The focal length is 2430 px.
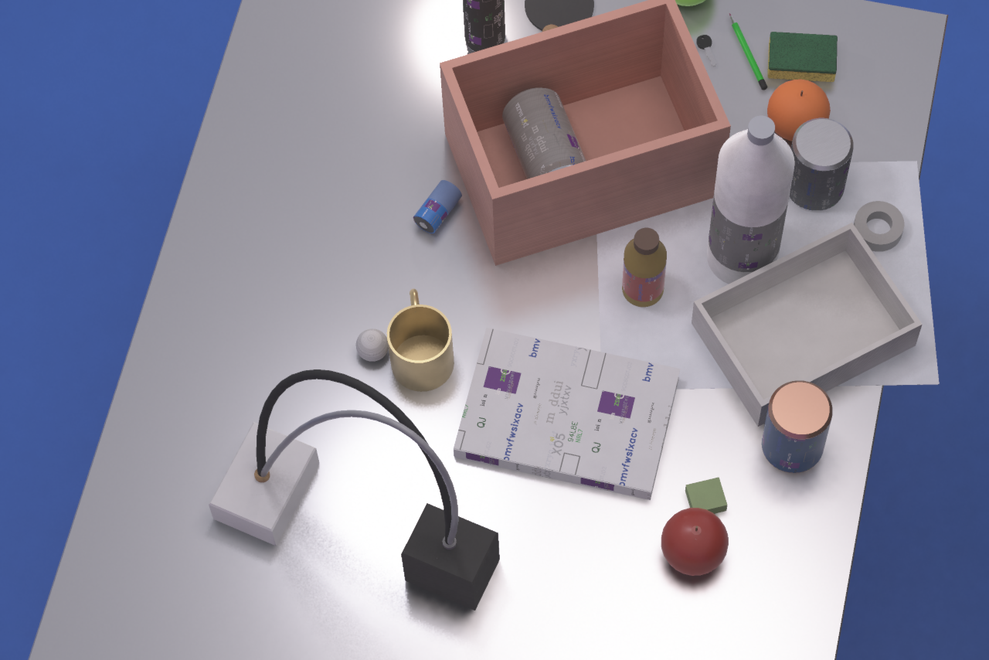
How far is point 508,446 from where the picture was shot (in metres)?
2.873

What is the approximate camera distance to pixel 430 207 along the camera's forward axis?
118.37 inches

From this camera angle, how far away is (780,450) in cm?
282.8

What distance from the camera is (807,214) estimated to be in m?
3.028

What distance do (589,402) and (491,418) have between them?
0.393ft

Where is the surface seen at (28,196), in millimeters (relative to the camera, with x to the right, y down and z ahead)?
(-749, -214, 3903)

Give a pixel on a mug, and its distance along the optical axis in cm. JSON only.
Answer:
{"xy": [420, 346], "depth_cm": 295.6}

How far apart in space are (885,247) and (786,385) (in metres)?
0.289

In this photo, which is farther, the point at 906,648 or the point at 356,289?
the point at 906,648

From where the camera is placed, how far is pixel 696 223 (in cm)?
302.5

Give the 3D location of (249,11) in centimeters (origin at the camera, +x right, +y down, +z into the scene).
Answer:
(-32.0, -41.8, 317.8)

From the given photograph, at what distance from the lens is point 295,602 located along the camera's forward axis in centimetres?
282.0

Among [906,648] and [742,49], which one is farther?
[906,648]

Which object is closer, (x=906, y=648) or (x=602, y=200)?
(x=602, y=200)

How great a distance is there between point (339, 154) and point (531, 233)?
289mm

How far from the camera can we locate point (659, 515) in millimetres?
2857

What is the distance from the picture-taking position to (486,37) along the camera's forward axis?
3.101 meters

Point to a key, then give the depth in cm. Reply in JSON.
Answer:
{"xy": [706, 46], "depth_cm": 313.4}

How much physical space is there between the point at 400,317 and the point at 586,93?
0.416 metres
